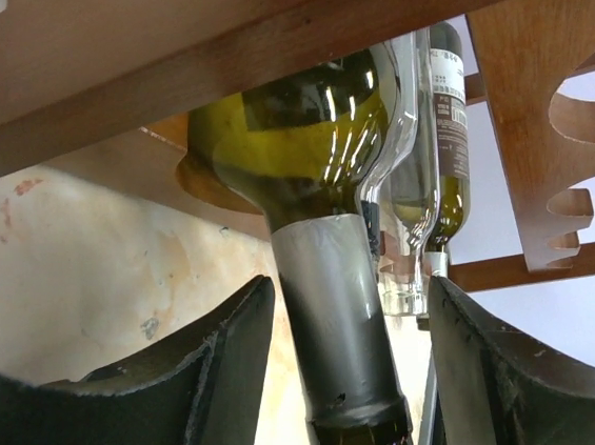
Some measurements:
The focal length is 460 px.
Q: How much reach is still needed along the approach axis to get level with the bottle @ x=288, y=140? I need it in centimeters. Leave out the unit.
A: 1.5
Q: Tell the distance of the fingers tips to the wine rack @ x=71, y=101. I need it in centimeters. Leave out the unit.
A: 9.4
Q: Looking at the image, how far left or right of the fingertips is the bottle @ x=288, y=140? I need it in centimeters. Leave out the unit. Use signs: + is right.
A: -1.7
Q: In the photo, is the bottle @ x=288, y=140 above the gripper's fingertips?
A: yes
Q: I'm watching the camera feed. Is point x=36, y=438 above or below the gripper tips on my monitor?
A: below
